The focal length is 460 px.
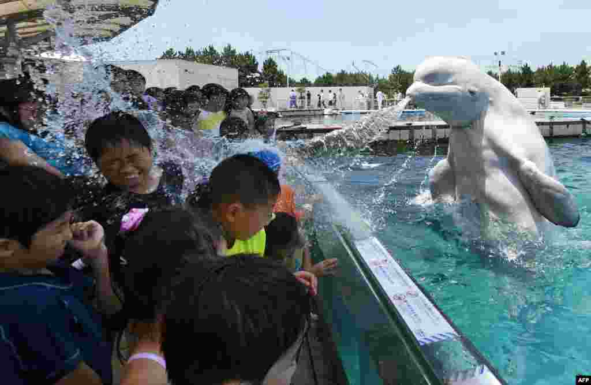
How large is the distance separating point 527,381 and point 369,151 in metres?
11.9

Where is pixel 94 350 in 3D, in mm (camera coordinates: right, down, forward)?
(-650, 511, 1501)

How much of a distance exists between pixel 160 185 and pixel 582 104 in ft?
106

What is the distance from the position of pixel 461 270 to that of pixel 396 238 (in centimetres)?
105

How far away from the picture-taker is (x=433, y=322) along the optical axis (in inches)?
80.0

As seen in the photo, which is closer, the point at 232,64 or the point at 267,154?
the point at 267,154

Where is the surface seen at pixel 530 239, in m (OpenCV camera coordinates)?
(2.22, 0.44, 4.38)

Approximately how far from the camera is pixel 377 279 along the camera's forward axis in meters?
2.48

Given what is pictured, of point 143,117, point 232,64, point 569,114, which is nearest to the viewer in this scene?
point 143,117

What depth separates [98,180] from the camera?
2762mm

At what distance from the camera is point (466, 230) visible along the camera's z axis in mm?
4797

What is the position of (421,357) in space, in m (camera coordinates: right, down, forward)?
(0.48, 0.63, 1.77)

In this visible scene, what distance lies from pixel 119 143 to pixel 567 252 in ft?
13.7

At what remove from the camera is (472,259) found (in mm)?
4434

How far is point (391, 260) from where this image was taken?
2855mm

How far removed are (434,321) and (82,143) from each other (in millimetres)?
2649

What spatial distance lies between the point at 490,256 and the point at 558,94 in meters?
43.7

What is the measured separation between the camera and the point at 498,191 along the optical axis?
14.5ft

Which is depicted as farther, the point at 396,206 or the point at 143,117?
the point at 396,206

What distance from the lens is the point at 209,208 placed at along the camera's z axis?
85.4 inches

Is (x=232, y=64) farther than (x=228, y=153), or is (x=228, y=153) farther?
(x=232, y=64)

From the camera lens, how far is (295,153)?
7.37 meters

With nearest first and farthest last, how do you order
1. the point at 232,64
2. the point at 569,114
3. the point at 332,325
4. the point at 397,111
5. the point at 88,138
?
the point at 88,138 < the point at 332,325 < the point at 397,111 < the point at 569,114 < the point at 232,64
